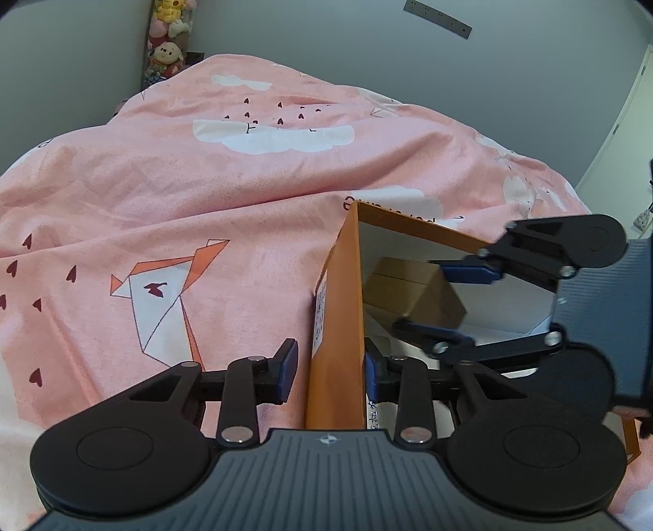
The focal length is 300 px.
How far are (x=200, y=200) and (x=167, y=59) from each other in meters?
1.62

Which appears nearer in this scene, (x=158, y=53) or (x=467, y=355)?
(x=467, y=355)

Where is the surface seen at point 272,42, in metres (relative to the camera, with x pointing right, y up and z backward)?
(-0.311, 1.304, -1.341)

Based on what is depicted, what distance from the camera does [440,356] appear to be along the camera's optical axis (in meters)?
0.14

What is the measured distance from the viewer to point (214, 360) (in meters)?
0.20

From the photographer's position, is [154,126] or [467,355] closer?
[467,355]

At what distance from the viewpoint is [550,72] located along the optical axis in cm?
127.2

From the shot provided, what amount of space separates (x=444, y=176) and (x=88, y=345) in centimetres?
44.8

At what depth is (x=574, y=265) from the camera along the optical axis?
0.388ft

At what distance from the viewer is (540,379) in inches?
3.87

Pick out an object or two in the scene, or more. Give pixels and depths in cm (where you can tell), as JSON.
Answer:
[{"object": "open orange box", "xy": [335, 326], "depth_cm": 16.9}, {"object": "door", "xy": [627, 120]}, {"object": "brown box", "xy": [416, 290], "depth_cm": 18.4}, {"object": "pink cover", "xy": [203, 196], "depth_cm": 26.0}]

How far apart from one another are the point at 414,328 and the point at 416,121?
0.40 metres

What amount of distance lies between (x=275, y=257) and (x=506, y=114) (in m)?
2.06

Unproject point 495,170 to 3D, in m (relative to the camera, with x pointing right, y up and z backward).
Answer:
(0.295, 0.181, -0.457)

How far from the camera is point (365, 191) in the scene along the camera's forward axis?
351 mm

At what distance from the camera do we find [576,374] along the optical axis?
0.09m

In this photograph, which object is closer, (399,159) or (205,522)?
(205,522)

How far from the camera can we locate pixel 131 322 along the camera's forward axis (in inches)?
7.28
